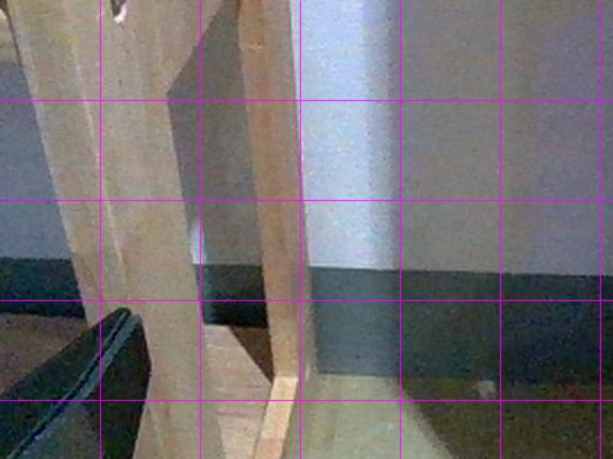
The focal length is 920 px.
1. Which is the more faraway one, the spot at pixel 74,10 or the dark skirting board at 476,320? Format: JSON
{"value": "dark skirting board at 476,320"}
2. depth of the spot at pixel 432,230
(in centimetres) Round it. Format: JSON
{"value_cm": 65}
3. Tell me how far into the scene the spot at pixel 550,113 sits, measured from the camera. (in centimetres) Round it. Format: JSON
{"value_cm": 58}
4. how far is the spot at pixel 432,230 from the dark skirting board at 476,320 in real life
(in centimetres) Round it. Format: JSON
{"value_cm": 9}
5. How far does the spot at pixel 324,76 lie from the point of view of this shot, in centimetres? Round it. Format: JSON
{"value_cm": 58}
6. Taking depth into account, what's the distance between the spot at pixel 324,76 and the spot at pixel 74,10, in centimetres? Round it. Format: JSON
{"value_cm": 34}
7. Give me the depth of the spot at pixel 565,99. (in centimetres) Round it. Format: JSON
{"value_cm": 57}
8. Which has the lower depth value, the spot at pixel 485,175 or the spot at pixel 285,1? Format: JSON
{"value": "spot at pixel 285,1"}
